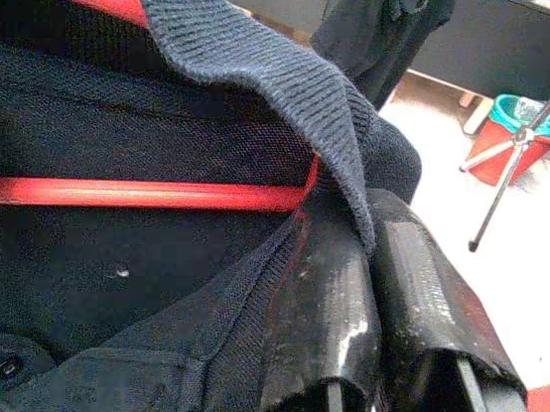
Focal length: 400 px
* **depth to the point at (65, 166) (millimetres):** 122
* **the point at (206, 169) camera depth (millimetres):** 125
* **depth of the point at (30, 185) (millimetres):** 119
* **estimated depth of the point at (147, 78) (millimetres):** 109
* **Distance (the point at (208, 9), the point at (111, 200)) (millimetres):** 69
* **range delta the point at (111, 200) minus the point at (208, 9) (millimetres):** 45
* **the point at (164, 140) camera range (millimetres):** 119
